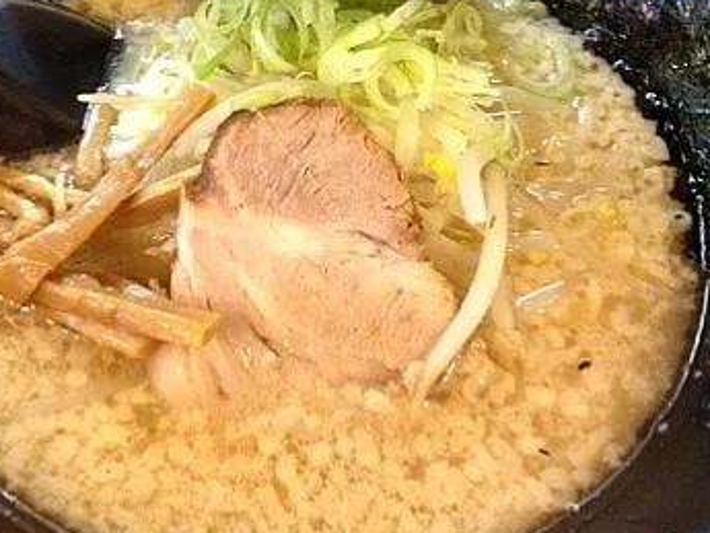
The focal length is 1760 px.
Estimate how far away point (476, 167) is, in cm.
42.7
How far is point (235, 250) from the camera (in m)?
0.401
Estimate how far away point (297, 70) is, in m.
0.447
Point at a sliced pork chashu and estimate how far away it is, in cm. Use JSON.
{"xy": [311, 243], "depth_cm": 40.5}
